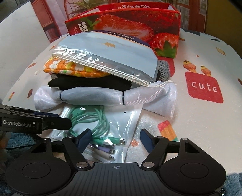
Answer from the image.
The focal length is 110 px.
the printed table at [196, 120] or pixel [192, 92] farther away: Pixel [192, 92]
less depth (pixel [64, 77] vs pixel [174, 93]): Pixel [174, 93]
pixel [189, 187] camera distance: 0.033 meters
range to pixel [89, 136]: 0.129 meters
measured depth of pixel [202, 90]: 0.185 meters
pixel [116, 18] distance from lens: 0.208 meters
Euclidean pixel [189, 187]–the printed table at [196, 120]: 0.163 meters
